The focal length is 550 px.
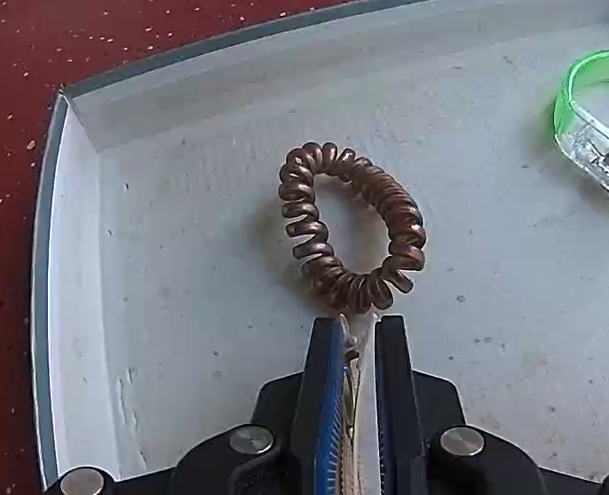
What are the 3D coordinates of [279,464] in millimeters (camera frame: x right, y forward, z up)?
(-5, 82, -34)

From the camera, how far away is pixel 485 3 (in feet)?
0.65

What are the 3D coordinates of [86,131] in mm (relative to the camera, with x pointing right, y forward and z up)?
(-87, 202, 44)

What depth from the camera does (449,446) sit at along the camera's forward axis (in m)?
0.08

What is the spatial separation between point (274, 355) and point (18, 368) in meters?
0.10

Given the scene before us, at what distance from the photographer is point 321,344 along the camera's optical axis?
112mm

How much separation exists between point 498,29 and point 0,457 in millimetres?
253

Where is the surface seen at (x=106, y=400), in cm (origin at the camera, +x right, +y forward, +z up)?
(-6.2, 15.8, -4.8)

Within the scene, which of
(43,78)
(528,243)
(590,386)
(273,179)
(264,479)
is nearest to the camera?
(264,479)

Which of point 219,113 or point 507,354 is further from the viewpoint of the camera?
point 219,113

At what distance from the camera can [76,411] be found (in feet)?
0.46

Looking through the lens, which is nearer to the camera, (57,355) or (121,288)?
(57,355)

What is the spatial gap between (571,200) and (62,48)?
0.26 m

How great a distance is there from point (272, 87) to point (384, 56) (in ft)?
0.15

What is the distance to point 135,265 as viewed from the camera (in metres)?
0.18

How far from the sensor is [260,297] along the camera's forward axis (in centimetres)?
17.0

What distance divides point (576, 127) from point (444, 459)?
0.450 feet

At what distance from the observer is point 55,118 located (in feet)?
0.60

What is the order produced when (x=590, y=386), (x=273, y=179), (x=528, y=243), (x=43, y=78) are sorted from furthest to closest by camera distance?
(x=43, y=78)
(x=273, y=179)
(x=528, y=243)
(x=590, y=386)

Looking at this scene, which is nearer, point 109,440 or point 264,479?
point 264,479

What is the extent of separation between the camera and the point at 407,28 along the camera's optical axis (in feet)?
0.66

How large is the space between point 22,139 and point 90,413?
5.87 inches

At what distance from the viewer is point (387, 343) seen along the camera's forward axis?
111mm
